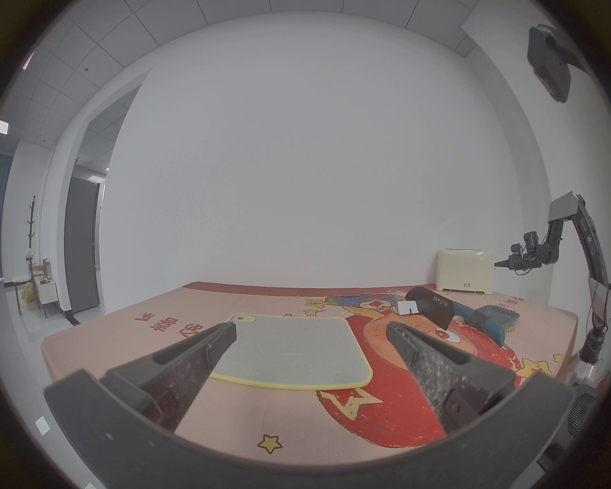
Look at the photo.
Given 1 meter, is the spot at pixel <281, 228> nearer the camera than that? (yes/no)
yes
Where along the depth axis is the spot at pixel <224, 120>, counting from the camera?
0.604 meters
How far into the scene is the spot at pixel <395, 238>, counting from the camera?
0.623 meters
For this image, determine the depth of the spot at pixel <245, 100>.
0.603 meters
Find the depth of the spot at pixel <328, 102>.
0.607 meters
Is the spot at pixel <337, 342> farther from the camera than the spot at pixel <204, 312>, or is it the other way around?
the spot at pixel <204, 312>
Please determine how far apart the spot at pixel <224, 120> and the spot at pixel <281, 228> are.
0.580 meters
